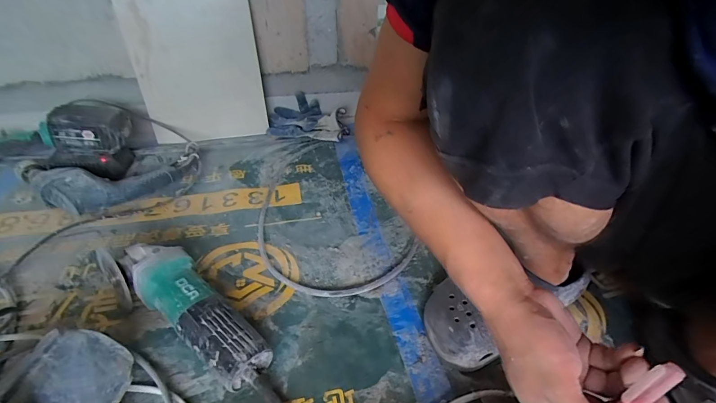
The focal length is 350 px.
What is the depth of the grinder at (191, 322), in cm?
45.4
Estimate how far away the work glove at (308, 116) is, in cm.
90.1
